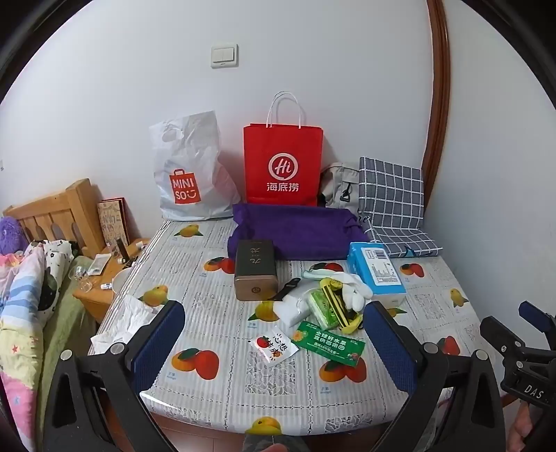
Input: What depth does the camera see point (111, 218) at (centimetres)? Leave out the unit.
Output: 74.4
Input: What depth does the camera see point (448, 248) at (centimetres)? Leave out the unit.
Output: 62.1
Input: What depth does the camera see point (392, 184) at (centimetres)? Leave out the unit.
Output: 59.0
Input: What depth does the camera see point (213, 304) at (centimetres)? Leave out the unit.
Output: 40.1
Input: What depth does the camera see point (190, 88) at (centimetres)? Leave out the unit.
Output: 53.7
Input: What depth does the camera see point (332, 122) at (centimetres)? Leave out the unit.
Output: 63.0
